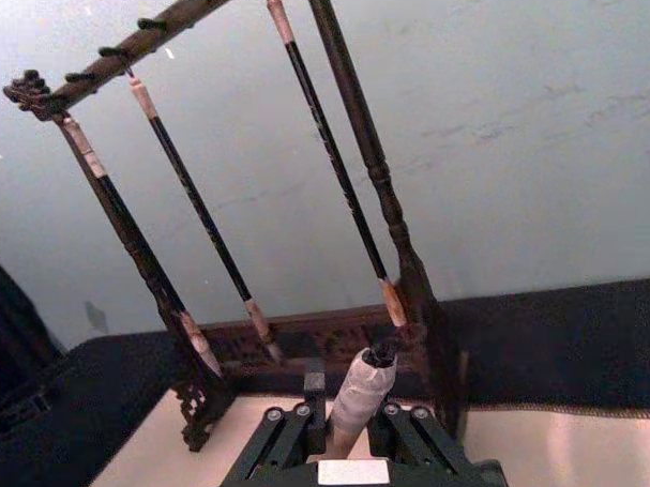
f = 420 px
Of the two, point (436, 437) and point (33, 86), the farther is point (33, 86).
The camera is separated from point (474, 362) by 0.375 meters.
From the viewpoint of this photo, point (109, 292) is 0.769 meters away.
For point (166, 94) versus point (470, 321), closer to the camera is point (470, 321).
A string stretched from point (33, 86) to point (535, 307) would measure 0.488 meters.
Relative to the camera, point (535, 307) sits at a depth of 0.405 meters.
